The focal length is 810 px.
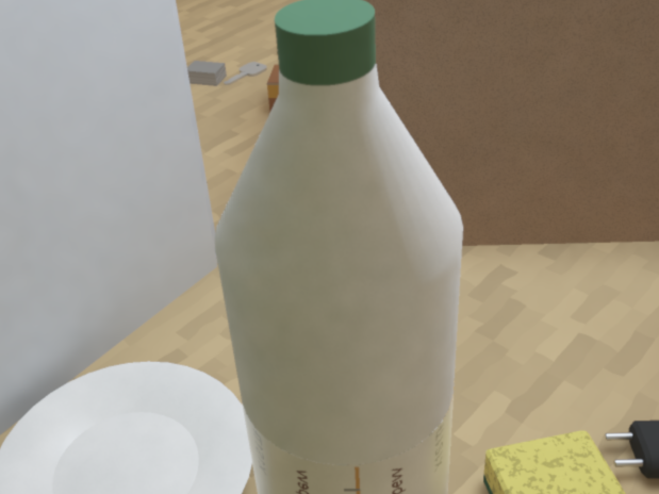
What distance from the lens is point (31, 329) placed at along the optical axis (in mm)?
513

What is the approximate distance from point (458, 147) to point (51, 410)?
33.9 centimetres

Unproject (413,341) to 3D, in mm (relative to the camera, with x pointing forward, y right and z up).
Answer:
(274, 28, -32)

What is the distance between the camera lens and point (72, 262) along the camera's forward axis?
0.52 m

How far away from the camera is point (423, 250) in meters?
0.26

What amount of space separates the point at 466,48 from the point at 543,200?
0.14 metres

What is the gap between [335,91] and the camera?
0.24 m

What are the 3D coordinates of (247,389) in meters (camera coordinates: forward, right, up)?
(0.307, -0.031, -0.054)

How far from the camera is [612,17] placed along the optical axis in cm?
53.9

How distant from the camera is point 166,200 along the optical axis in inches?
22.69

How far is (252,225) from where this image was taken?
26.3 centimetres

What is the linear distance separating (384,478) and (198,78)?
686 millimetres

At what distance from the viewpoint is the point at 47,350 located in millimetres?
530

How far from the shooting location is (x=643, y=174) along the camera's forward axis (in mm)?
611

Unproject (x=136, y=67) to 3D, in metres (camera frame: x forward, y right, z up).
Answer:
(0.512, -0.123, 0.115)
